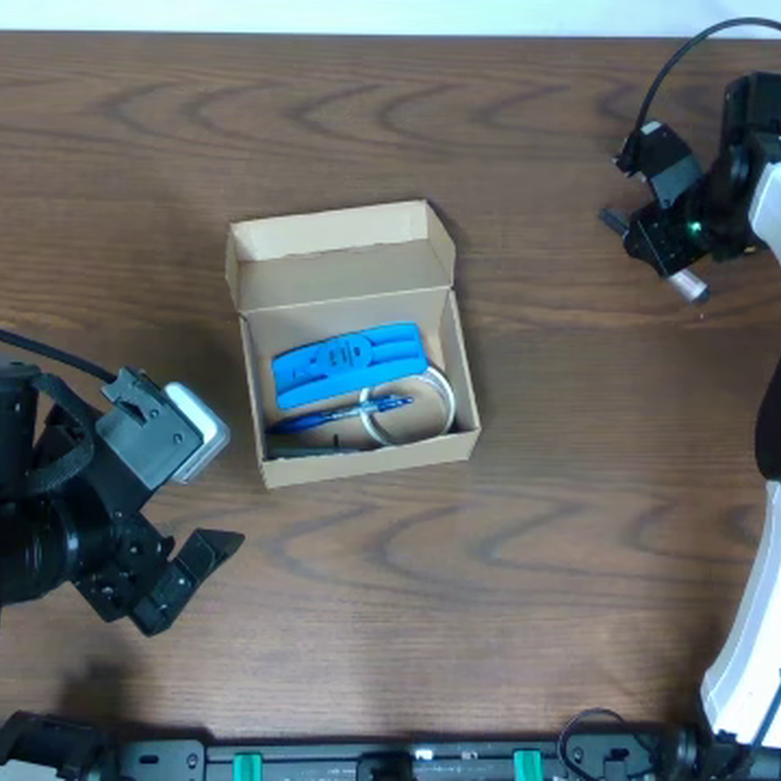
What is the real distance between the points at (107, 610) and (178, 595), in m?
0.041
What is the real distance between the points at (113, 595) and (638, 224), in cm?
58.7
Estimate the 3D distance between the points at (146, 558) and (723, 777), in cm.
43.8
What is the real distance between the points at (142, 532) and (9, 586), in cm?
7.7
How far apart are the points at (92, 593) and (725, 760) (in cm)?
44.5
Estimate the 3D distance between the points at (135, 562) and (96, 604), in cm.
4.1
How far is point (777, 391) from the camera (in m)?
0.611
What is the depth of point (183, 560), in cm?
55.7
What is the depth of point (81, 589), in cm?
56.1
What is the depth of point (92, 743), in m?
0.691
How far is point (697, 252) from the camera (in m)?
0.910
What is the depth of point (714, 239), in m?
0.863
